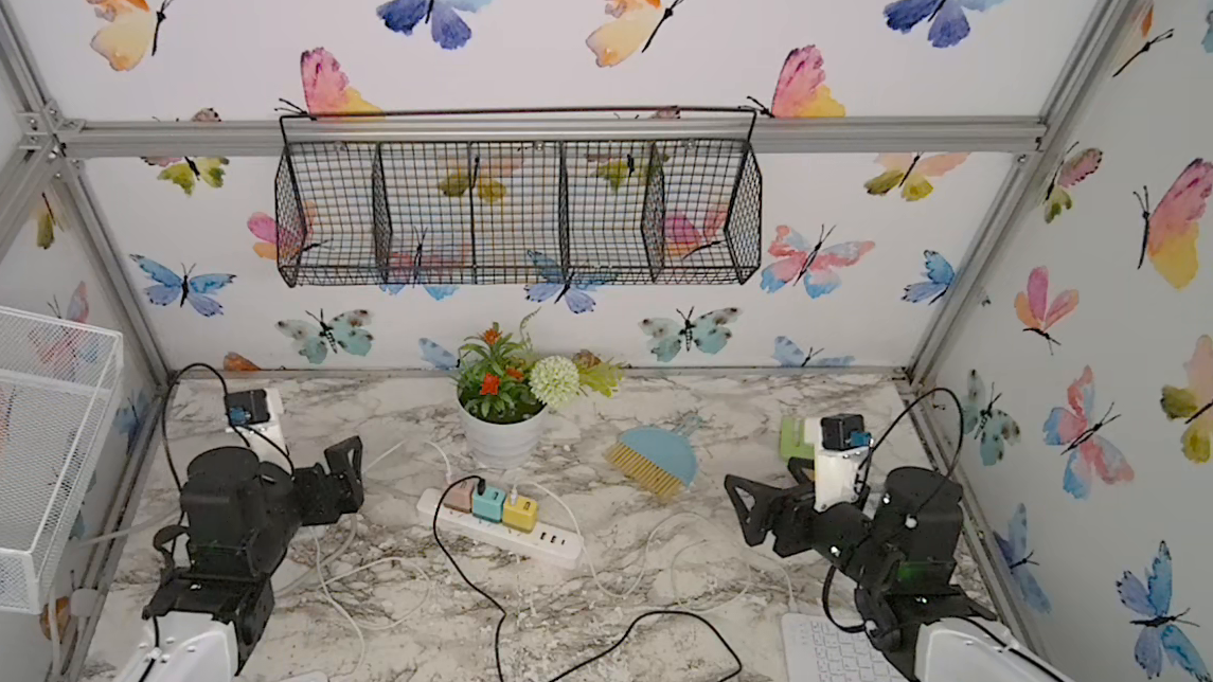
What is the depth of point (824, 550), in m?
0.77
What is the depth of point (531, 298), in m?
1.18
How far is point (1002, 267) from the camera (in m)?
1.08
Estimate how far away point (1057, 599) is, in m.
1.00
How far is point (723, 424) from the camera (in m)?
1.18
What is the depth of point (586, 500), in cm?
109.1
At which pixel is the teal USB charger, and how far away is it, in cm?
(488, 505), 100.2 cm
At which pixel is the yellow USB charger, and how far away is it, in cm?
(521, 514), 99.3 cm
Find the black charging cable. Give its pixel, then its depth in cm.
(735, 656), 94.1 cm
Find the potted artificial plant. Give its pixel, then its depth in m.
(504, 394), 1.006 m
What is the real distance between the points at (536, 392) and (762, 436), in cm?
37.0
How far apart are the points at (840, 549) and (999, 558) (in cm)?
49.2
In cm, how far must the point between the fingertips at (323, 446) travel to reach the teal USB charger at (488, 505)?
24.2
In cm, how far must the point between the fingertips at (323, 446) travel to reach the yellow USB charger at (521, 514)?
27.1
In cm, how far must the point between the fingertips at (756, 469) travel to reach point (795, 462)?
4.6
